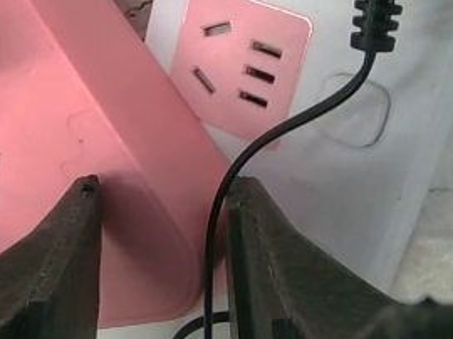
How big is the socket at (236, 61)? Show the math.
True size ≈ 3.2 cm
Edge pixels: (217, 126), (255, 1)
Size in the image = √((255 − 217)² + (126 − 1)²) = 131 px
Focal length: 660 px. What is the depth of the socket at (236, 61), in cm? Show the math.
Depth = focal length × true size ÷ size in the image = 660 × 3.2 ÷ 131 = 16.1 cm
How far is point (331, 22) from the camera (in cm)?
14.3
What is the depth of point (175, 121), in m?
0.156
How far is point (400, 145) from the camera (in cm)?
14.7
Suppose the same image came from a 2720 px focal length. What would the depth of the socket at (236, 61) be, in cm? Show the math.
Depth = focal length × true size ÷ size in the image = 2720 × 3.2 ÷ 131 = 66.4 cm
